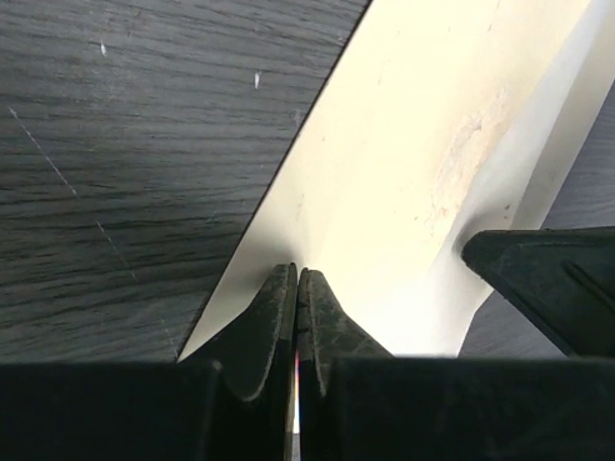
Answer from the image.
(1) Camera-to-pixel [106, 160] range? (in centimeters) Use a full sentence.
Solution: The camera is separated from pixel [106, 160] by 10.3 cm.
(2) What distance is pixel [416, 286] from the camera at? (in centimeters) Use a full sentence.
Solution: The distance between the camera and pixel [416, 286] comes out to 20.1 cm.
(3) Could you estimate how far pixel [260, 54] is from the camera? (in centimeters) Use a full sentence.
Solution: In this image, the depth of pixel [260, 54] is roughly 11.5 cm.
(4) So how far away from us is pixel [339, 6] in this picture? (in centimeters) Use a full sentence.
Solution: Relative to the camera, pixel [339, 6] sits at a depth of 12.3 cm.
